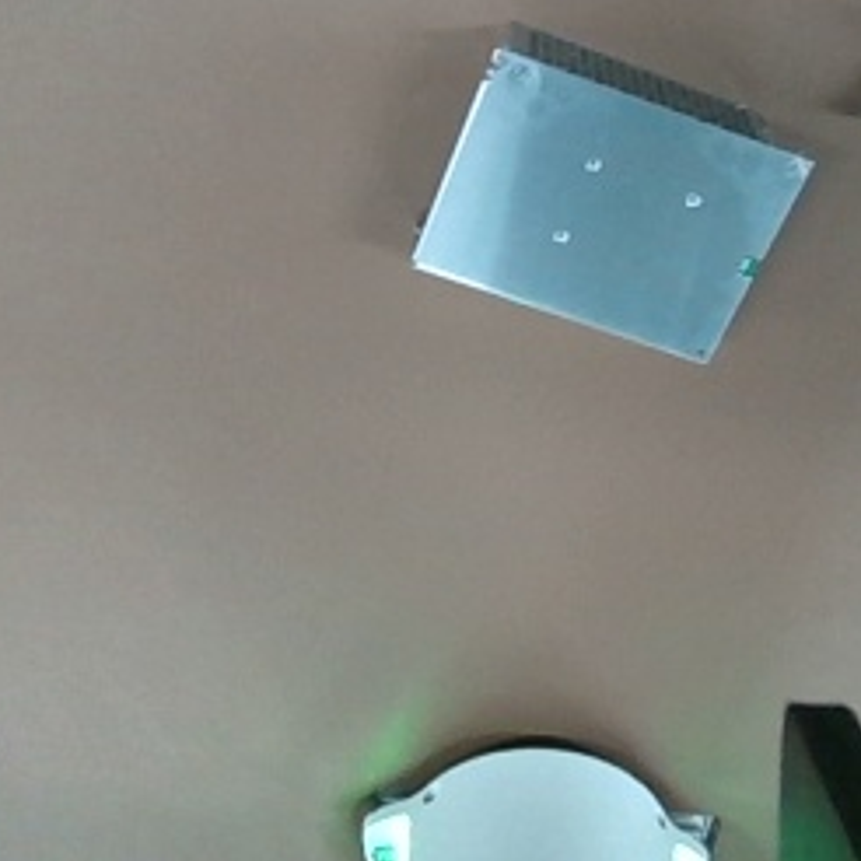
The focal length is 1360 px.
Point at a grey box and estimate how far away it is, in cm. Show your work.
Location: (614, 197)
Endpoints: (459, 141), (764, 255)
Span in the image = √((764 − 459)² + (255 − 141)²) = 326 px
Physical span ≈ 12.9 cm
Distance from the camera = focal length × physical span ÷ span in the image = 1360 × 12.9 ÷ 326 = 53.8 cm
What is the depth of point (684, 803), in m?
0.734
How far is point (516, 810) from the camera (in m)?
0.683
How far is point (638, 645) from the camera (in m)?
0.684
